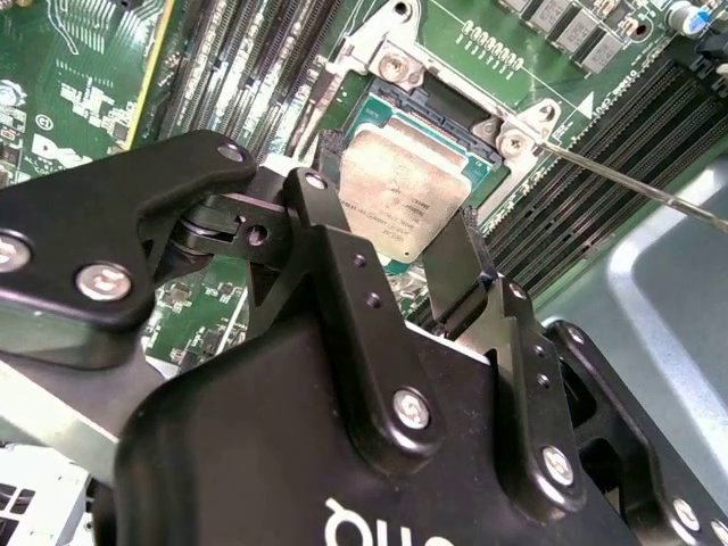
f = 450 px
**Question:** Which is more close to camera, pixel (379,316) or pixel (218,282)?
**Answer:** Pixel (379,316)

